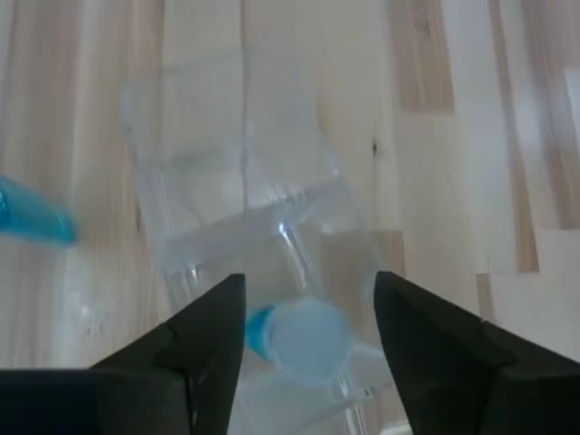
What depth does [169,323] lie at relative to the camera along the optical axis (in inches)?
2.89

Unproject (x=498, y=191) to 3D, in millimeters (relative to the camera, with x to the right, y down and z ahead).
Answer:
(129, -16, 245)

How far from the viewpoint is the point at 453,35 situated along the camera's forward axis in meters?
0.262

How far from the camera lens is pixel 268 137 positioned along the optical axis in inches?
8.72

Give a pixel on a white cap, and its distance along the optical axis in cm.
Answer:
[302, 344], 11.4 cm

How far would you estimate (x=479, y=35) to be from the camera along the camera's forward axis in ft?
0.873

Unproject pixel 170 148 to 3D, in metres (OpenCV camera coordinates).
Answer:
(-0.064, -0.037, 0.209)

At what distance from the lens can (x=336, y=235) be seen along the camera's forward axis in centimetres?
21.8

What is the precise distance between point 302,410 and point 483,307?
4.69 inches

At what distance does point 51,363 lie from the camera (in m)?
0.178

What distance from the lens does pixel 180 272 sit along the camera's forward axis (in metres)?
0.197

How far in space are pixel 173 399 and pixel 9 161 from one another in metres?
0.195

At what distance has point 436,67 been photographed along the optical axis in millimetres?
254

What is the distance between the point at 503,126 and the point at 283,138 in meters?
0.146

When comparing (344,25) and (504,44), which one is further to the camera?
(504,44)

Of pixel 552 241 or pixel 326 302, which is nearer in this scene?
pixel 326 302

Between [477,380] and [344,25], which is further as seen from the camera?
[344,25]

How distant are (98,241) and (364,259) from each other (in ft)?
0.459
